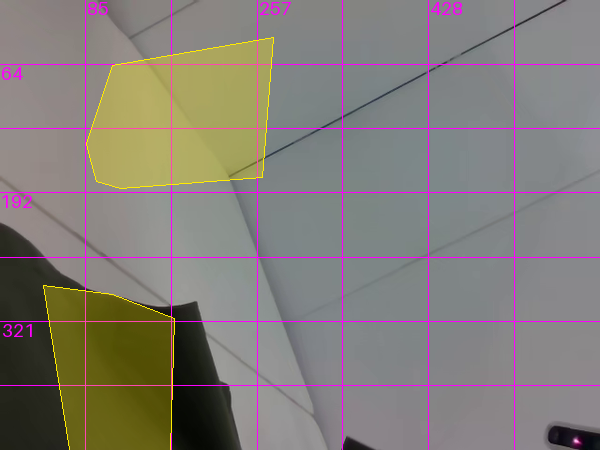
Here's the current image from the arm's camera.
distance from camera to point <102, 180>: 52.9 centimeters
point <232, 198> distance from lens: 113.9 centimeters
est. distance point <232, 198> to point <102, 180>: 61.2 centimeters
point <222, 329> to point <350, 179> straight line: 55.8 centimeters
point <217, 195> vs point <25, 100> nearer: point <25, 100>
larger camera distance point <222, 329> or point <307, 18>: point <307, 18>
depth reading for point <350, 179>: 113.8 centimeters
